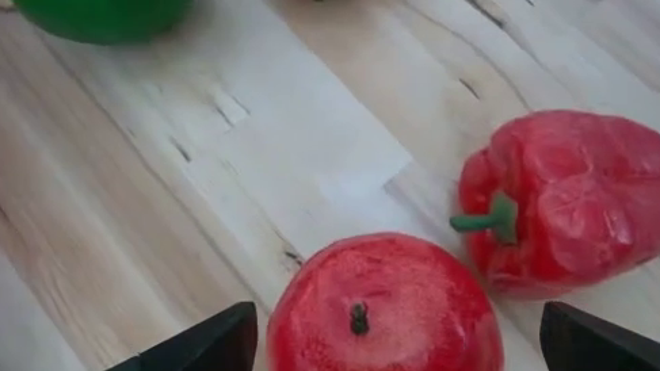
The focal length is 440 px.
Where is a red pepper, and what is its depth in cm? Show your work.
Pixel: (579, 203)
Opposite edges: (527, 116), (607, 276)
Apparent size = √((607 − 527)² + (276 − 116)²) = 179 px
Actual size ≈ 5.9 cm
Depth = focal length × actual size / apparent size = 440 × 5.9 / 179 = 14.5 cm
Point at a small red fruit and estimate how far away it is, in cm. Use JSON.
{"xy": [386, 344], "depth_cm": 11.6}
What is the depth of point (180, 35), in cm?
22.5
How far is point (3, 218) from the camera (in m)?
0.209
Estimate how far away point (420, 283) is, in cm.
12.5
